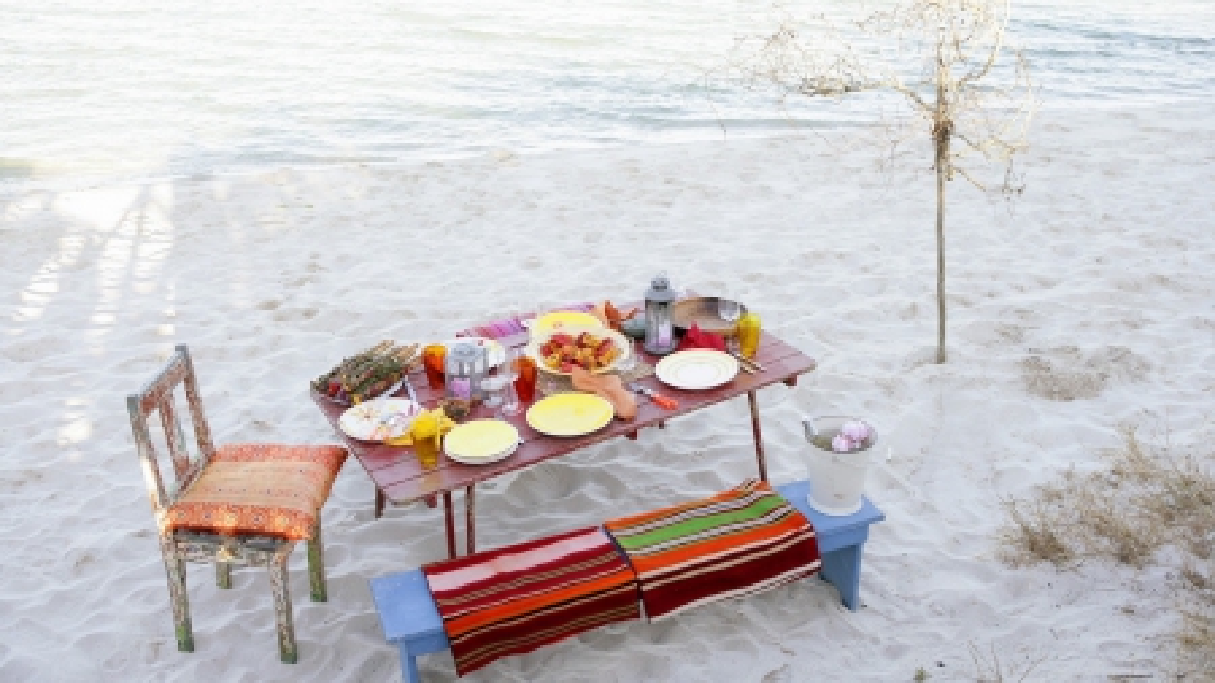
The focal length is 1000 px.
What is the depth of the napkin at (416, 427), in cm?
332.2
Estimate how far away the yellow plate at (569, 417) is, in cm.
339.5
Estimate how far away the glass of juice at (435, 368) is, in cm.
365.4
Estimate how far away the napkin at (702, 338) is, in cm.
380.9
